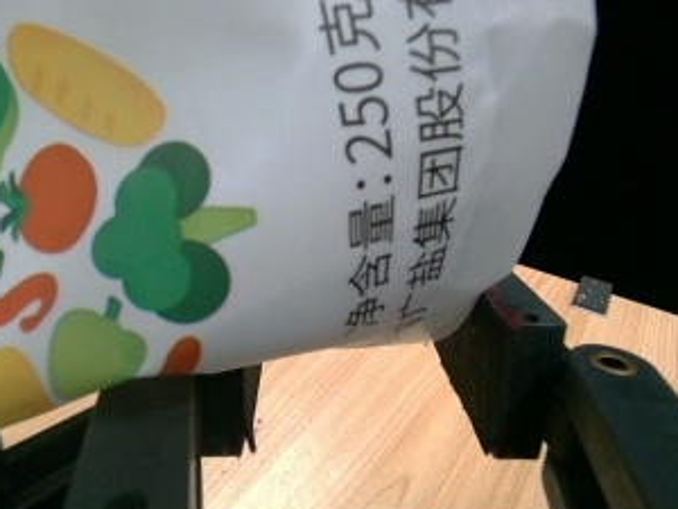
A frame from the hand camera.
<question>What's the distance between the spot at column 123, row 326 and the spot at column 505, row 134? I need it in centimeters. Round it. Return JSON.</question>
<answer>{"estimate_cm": 5}</answer>
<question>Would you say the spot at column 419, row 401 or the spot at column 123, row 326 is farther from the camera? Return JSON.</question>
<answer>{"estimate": "spot at column 419, row 401"}</answer>
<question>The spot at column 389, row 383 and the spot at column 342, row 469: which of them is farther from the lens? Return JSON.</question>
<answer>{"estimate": "spot at column 389, row 383"}</answer>
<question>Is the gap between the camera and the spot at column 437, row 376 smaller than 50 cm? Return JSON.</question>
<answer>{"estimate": true}</answer>
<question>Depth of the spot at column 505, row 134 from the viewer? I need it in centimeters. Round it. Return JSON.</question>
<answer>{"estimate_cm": 6}</answer>
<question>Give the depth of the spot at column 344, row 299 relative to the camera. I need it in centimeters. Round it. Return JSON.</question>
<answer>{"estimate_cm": 6}</answer>
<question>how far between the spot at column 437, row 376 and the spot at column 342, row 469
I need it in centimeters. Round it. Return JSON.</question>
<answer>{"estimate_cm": 8}</answer>
